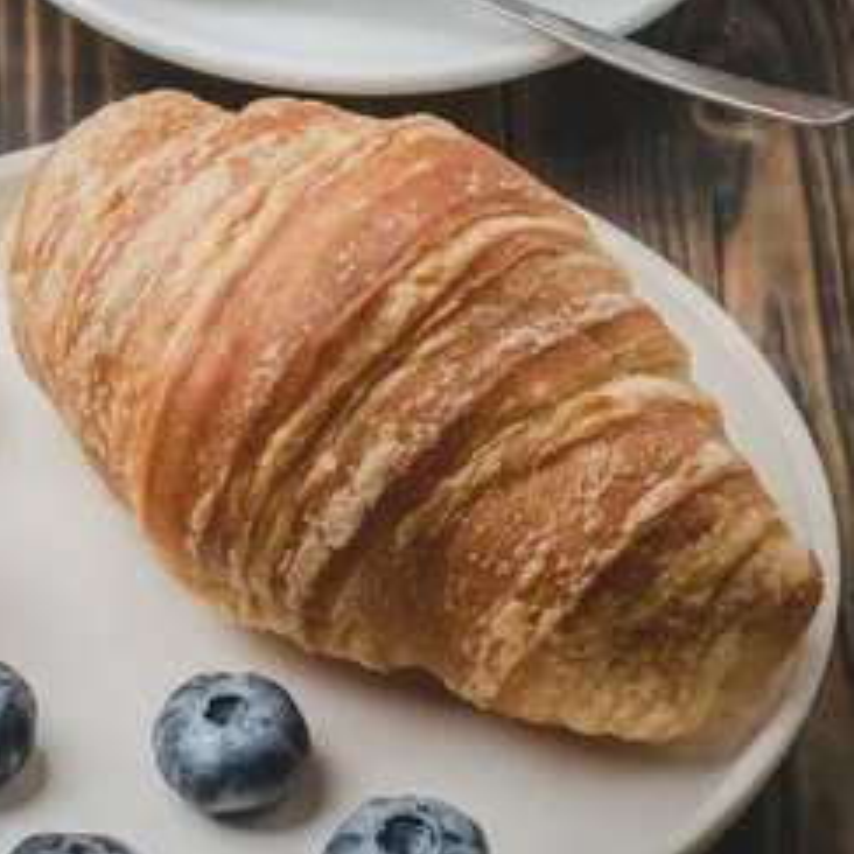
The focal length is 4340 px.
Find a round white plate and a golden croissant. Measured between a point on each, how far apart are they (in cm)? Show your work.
Round white plate: at (124, 663), depth: about 70.1 cm
Golden croissant: at (400, 414), depth: about 67.1 cm
Offset across the image: about 5.9 cm
Depth offset = 70.1 - 67.1 = 3.0 cm
Total distance = sqrt(offset across the image^2 + depth offset^2) = sqrt(5.9^2 + 3.0^2) = 6.6 cm
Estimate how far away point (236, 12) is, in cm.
79.8
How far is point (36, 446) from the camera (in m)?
0.736
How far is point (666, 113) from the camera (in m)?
0.810
